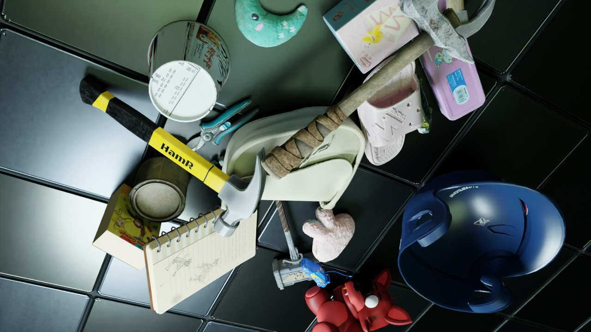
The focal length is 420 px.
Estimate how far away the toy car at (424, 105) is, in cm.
71.6
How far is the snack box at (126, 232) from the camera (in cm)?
72.3
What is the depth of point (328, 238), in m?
0.802
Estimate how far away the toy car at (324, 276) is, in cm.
84.3
